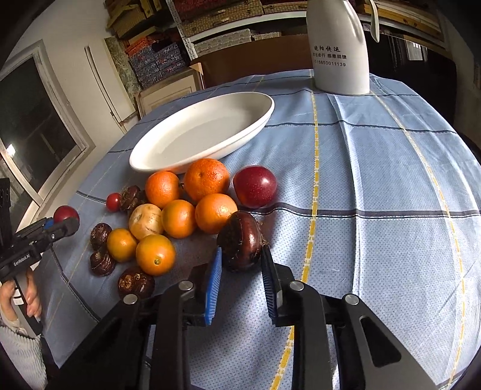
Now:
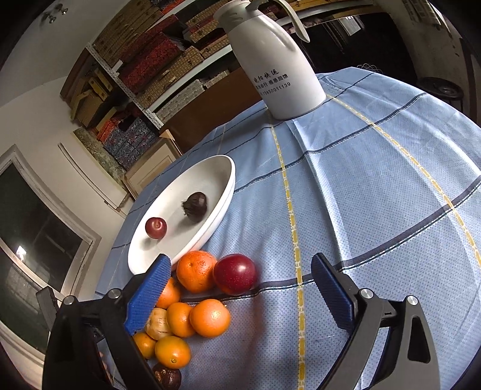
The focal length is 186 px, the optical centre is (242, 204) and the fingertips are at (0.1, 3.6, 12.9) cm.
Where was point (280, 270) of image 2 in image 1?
[298, 198]
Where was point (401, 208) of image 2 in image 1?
[410, 193]
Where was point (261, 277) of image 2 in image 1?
[279, 197]
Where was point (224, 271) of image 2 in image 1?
[246, 178]
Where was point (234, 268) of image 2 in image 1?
[257, 178]
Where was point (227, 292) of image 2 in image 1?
[242, 199]
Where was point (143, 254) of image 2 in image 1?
[149, 154]
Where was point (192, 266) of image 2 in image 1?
[207, 170]
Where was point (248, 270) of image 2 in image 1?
[271, 185]
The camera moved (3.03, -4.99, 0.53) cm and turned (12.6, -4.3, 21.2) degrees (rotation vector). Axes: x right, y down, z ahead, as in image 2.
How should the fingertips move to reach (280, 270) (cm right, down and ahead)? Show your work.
Match in image 1: (298, 198)
Lens distortion: too large to triangulate
Depth by eye ≈ 15.6 cm
Right of the camera ≈ 3.5 cm
Down from the camera ≈ 5.9 cm
Offset = (right, down, depth) - fingertips = (3.5, 5.9, 15.6) - (0.1, 3.6, 12.9) = (3.4, 2.3, 2.7) cm
Between the fingers? no
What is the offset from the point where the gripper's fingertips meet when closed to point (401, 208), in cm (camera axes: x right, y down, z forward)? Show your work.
Match in image 1: (410, 193)
Lens distortion: too large to triangulate
Depth by eye ≈ 11.6 cm
Right of the camera ≈ 13.8 cm
Down from the camera ≈ 0.3 cm
Offset = (right, down, depth) - fingertips = (13.8, 0.3, 11.6) - (0.1, 3.6, 12.9) = (13.7, -3.3, -1.3) cm
Between the fingers? no
